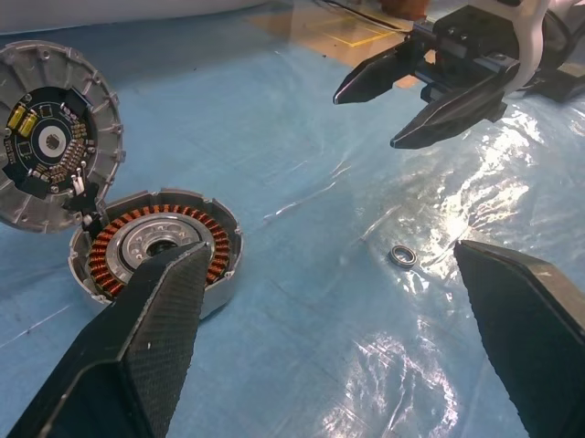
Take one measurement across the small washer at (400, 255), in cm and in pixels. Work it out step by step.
Real span ≈ 2.0 cm
Edge pixels: (391, 249), (414, 264)
Span in pixels = sqrt((414 - 391)^2 + (264 - 249)^2) = 27 px
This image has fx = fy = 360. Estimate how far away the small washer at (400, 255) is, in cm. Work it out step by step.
Depth = focal length * real span / span in pixels = 360 * 2.0 / 27 = 26.7 cm
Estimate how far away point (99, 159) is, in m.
0.20
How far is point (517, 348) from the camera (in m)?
0.07
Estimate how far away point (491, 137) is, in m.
0.46
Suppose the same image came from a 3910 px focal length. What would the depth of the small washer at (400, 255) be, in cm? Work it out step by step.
Depth = focal length * real span / span in pixels = 3910 * 2.0 / 27 = 289.6 cm
